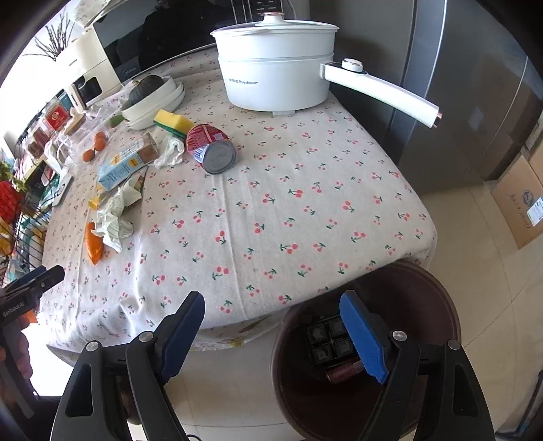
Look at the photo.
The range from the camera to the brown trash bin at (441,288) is 20.4 cm.
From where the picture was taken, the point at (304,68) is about 25.3 cm away.
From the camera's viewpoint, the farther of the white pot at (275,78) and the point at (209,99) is the point at (209,99).
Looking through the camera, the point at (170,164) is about 29.7 cm away.
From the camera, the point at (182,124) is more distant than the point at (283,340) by 6.5 cm.
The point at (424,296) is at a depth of 23.6 cm.
